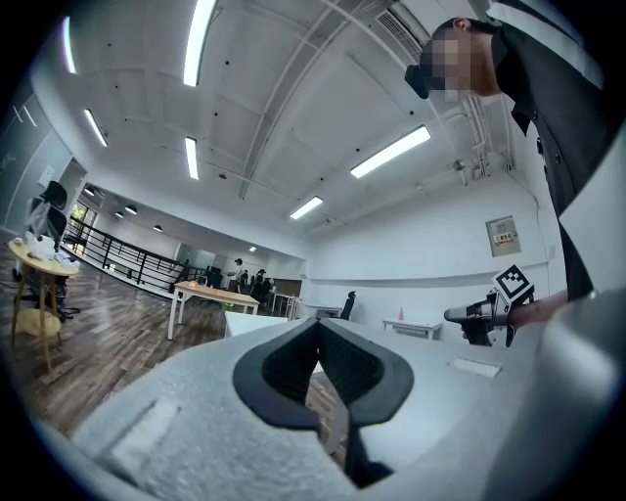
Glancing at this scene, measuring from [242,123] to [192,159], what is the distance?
109.8 cm

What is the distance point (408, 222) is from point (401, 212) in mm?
290

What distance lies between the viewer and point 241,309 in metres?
3.994

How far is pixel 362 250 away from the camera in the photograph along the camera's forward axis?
11.071ft

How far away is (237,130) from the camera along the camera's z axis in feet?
7.172

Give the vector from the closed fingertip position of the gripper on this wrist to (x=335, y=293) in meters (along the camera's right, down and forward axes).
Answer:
(0.530, 1.224, 3.674)

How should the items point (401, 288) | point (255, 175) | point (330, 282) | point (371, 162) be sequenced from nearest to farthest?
point (371, 162), point (401, 288), point (255, 175), point (330, 282)

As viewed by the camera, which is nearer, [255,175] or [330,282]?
[255,175]

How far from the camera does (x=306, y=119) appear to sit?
6.147 feet

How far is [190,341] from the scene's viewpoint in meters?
1.425

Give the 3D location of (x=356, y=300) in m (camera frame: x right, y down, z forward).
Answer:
(0.949, 1.271, 3.160)

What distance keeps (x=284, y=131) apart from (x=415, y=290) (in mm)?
3486

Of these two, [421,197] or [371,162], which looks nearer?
[371,162]

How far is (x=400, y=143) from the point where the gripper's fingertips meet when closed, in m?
2.065

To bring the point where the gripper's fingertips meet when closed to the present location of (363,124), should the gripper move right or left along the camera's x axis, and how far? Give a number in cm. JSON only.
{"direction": "right", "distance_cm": 71.4}

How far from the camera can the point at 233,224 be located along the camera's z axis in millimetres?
3871

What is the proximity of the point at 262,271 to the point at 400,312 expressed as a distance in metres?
4.309

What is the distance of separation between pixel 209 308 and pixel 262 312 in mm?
1708

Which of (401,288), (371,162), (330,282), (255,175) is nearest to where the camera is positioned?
(371,162)

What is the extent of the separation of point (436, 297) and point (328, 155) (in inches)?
119.98

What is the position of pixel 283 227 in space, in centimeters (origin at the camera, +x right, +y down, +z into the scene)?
(-103.3, -57.7, 473.2)

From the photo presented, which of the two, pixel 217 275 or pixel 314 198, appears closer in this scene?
pixel 314 198

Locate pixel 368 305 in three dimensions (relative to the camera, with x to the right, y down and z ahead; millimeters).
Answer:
(1128, 1282, 2875)

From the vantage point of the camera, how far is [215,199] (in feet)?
11.955

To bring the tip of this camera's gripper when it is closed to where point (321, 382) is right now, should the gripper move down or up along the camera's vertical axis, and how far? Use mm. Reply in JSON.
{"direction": "down", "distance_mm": 445}

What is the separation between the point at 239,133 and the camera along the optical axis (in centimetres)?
225.2

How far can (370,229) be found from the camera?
3.350 metres
